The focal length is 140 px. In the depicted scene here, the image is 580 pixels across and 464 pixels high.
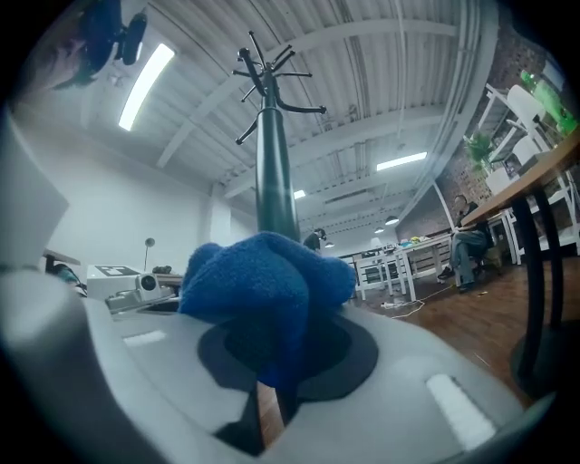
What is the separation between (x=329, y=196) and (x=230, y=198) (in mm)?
2837

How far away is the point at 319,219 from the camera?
5306mm

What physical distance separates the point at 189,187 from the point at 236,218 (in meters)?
1.49

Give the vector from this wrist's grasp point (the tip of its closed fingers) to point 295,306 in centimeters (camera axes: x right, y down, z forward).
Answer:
(0.9, -1.4, -4.3)

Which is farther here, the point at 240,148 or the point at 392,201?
the point at 392,201

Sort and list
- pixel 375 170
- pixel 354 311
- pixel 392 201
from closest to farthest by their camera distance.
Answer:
pixel 354 311 < pixel 375 170 < pixel 392 201

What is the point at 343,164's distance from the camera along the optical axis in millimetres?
3069

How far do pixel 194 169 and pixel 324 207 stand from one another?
157.23 inches

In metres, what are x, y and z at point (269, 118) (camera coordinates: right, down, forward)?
(-0.043, -0.212, 0.215)

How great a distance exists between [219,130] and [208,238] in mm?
2066

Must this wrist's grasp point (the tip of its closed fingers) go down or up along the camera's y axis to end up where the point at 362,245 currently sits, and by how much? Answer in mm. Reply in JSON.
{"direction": "down", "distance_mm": 549}

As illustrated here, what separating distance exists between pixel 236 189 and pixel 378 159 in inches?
140.58

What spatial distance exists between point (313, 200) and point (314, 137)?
2.12 metres

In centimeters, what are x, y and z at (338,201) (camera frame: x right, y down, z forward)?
(148.9, -91.8, 423.6)

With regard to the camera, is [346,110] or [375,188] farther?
[375,188]

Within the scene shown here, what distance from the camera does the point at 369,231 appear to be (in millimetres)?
5119

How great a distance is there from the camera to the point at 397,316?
1123mm

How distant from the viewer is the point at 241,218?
3892mm

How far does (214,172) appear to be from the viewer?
9.050ft

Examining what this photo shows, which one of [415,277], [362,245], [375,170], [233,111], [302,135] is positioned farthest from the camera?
[362,245]

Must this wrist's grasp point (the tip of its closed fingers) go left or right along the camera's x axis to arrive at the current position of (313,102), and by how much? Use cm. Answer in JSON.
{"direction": "right", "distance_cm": 32.8}

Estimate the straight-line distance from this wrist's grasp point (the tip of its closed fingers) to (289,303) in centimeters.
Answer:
4.7

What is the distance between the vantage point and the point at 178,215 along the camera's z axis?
2.23 meters

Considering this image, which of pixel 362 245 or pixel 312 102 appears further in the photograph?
pixel 362 245

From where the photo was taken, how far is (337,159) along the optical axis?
9.531 feet

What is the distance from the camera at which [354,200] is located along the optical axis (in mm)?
4265

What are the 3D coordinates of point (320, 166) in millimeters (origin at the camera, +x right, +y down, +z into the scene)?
(677, -1537, 3086)
